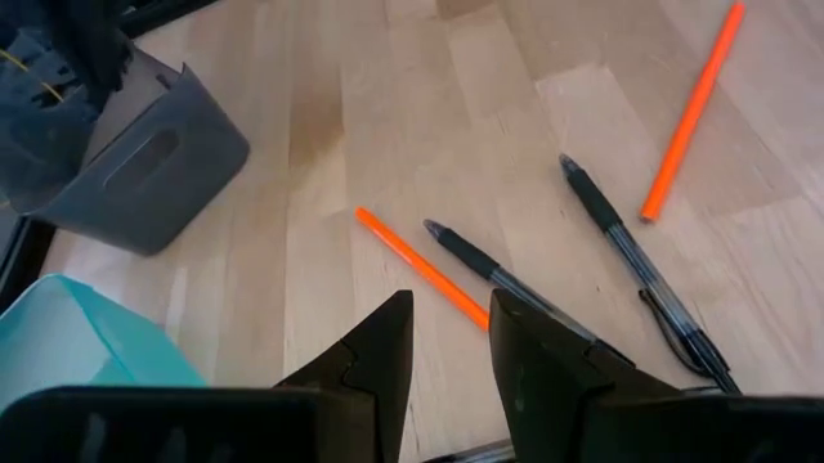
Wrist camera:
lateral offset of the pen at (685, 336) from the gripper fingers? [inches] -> right by 4.2
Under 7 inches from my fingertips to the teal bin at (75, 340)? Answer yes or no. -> No.
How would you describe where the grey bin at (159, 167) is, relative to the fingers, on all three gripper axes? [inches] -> left by 7.3 / up by 0.1 / forward by 7.2
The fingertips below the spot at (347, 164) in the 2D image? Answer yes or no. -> Yes.
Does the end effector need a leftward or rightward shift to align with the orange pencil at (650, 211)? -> right
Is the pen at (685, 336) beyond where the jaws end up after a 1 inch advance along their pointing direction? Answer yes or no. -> Yes.
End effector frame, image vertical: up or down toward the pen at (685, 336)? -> down
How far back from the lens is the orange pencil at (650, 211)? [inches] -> 8.4
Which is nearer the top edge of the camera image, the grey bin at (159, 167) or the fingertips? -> The grey bin at (159, 167).
